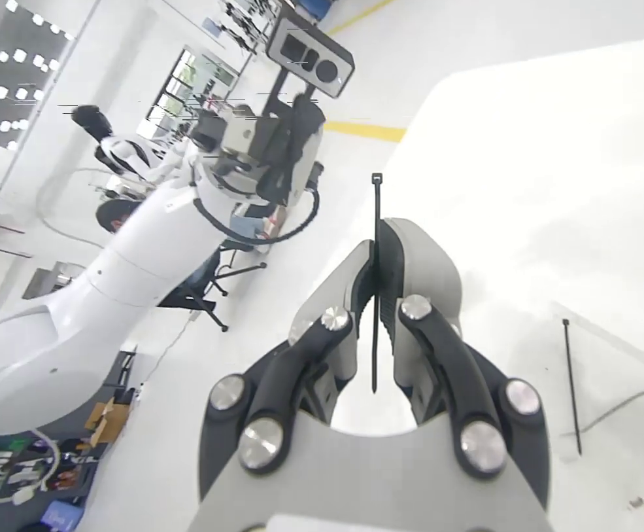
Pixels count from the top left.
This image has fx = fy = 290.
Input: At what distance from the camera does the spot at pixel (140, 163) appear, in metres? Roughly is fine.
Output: Roughly 2.54 metres from the viewpoint.
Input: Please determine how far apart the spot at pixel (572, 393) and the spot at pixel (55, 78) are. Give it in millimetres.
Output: Somewhere around 7442 millimetres.
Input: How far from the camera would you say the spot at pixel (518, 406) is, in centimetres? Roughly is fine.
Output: The camera is 6 centimetres from the spot at pixel (518, 406).
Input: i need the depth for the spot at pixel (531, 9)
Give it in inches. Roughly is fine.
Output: 46 inches from the camera.
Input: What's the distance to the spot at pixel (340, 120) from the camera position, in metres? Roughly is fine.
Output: 2.57 metres.
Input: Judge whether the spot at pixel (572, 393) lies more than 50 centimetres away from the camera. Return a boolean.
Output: False
